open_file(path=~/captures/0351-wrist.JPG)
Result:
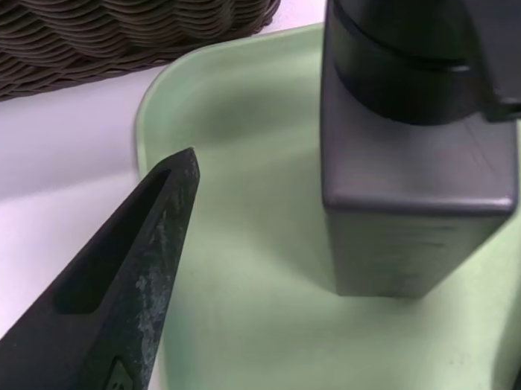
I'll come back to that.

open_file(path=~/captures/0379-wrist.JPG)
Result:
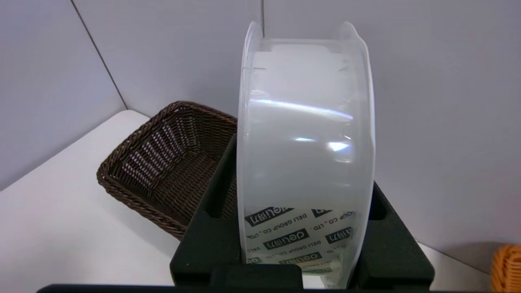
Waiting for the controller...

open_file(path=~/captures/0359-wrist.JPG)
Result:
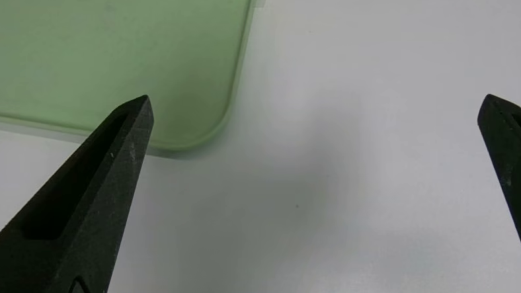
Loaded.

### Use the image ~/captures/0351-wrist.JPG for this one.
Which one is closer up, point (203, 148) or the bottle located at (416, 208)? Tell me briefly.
Pretty sure it's the bottle located at (416, 208).

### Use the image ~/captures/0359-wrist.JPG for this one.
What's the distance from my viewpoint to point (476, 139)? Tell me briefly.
Somewhere near 10.1 inches.

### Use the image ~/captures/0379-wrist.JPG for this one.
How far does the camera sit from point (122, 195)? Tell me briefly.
Estimated at 13.7 inches.

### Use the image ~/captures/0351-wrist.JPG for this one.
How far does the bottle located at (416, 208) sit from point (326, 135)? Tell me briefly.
approx 0.8 inches

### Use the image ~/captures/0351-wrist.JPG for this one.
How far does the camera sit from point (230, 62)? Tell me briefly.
8.2 inches.

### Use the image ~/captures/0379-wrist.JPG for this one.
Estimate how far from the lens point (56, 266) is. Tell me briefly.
15.2 inches from the camera.

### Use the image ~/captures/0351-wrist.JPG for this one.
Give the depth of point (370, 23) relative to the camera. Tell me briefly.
That's 2.5 inches.

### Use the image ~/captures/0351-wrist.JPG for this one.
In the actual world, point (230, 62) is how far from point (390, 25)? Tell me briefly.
About 6.1 inches apart.

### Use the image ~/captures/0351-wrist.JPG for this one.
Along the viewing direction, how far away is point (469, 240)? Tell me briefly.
3.5 inches.

